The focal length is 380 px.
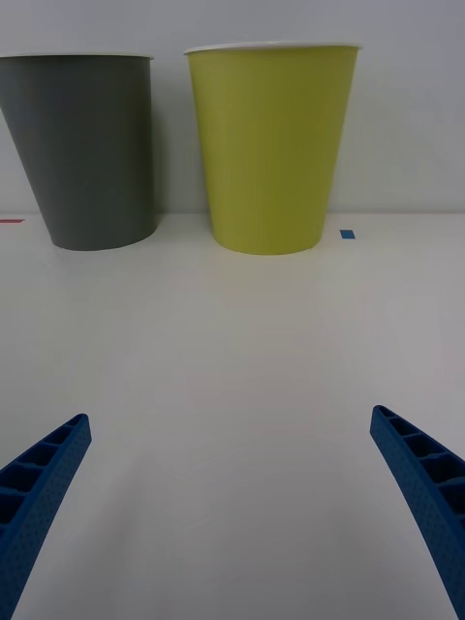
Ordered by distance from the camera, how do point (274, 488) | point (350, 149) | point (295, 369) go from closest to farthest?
1. point (274, 488)
2. point (295, 369)
3. point (350, 149)

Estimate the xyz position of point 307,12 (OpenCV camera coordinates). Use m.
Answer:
(0.101, -0.393, 0.495)

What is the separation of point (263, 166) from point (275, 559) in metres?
0.378

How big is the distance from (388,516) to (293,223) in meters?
0.351

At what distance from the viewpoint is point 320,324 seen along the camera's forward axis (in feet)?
1.174

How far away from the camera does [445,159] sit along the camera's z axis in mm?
586

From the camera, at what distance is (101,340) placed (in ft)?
1.126

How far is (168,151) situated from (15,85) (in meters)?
0.240

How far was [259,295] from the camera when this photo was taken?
40.6 cm

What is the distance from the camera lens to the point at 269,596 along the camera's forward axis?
0.170 metres

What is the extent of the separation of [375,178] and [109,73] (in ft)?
1.370

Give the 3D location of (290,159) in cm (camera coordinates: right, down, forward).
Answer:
(6.6, -17.1, 42.6)

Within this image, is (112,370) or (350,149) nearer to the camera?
(112,370)

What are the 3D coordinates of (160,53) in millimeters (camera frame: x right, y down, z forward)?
(-100, -365, 533)

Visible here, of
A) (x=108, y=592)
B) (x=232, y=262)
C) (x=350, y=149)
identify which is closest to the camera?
(x=108, y=592)

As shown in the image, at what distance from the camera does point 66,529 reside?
198mm

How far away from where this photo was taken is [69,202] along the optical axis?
1.602 feet

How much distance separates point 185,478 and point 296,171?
13.80 inches

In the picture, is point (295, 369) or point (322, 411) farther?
point (295, 369)

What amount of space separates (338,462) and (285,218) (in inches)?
12.41

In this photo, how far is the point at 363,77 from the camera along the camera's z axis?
53.2 cm

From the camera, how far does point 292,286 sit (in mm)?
422

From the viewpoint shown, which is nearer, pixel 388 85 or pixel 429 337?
pixel 429 337
